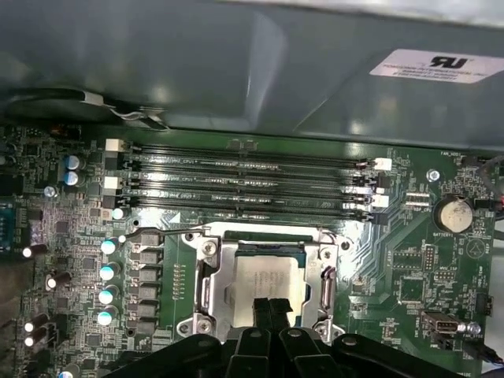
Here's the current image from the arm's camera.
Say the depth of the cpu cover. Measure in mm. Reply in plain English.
186 mm or so.
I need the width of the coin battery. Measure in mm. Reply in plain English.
I'd estimate 24 mm.
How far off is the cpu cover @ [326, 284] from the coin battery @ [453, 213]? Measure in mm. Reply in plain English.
I get 89 mm.
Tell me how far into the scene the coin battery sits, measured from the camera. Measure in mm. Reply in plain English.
It's 188 mm away.
